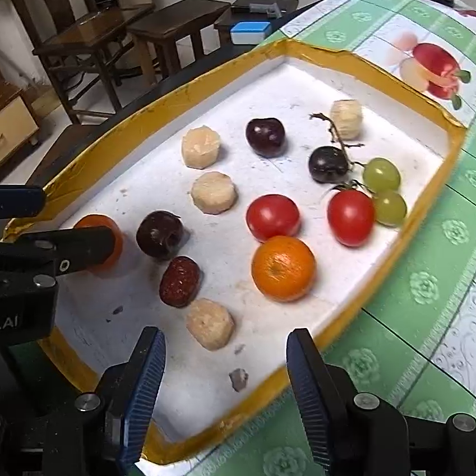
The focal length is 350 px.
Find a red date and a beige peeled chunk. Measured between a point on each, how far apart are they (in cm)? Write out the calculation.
Red date: pixel (181, 277), depth ~ 19.5 cm
Beige peeled chunk: pixel (200, 146), depth ~ 23.8 cm
Difference across the image ~ 9.0 cm
Depth difference = 23.8 - 19.5 = 4.3 cm
Total distance = sqrt(difference across the image**2 + depth difference**2) = sqrt(9.0**2 + 4.3**2) = 10.0 cm
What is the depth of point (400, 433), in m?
0.064
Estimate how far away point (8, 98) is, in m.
1.255
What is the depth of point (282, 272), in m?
0.178
